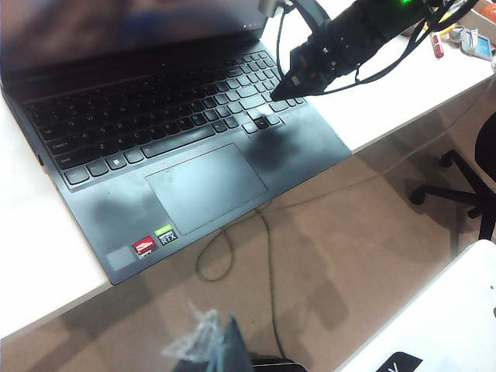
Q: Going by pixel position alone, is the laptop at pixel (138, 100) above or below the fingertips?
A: Above
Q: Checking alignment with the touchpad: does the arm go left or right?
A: Left
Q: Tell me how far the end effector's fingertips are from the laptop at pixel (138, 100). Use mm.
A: 372 mm
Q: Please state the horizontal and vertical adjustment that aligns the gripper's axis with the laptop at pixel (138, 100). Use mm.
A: 131 mm to the left, then 33 mm down
